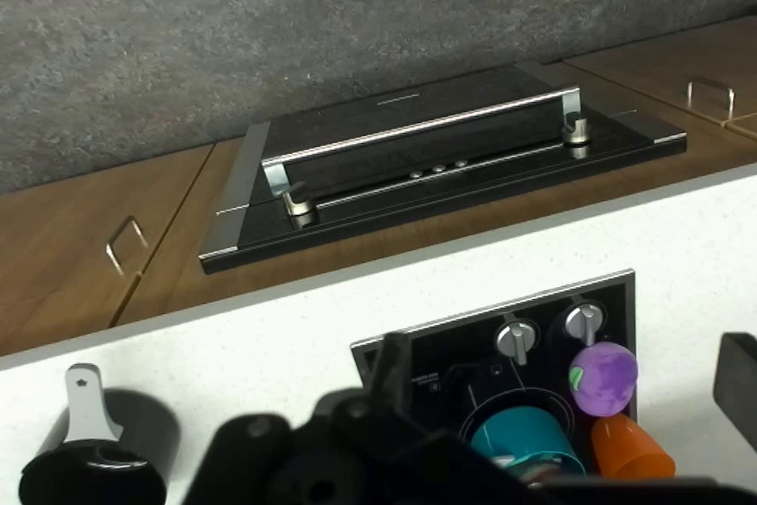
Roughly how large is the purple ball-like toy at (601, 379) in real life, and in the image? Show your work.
Real size ≈ 6.6 cm
Edges: (569, 379), (636, 379)
Size in the image = 636 - 569 = 67 px
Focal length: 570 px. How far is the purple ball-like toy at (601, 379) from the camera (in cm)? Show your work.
Distance from the camera = focal length * real size / size in the image = 570 * 6.6 / 67 = 56.1 cm
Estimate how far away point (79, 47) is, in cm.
115.4
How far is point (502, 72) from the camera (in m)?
1.069
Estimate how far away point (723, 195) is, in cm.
55.3
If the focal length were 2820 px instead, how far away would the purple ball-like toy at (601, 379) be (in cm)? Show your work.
Distance from the camera = focal length * real size / size in the image = 2820 * 6.6 / 67 = 277.8 cm
